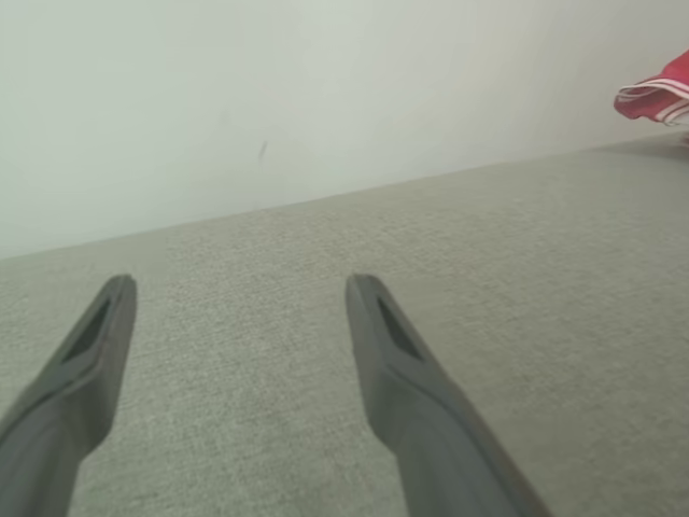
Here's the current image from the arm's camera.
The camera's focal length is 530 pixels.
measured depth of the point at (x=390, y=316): 3.9 in
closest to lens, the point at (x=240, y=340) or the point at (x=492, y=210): the point at (x=240, y=340)
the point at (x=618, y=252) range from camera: 10.9 in
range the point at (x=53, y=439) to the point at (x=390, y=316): 2.4 in
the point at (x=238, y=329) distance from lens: 8.1 in
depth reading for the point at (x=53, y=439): 2.6 in
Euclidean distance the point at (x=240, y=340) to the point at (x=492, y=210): 7.4 in
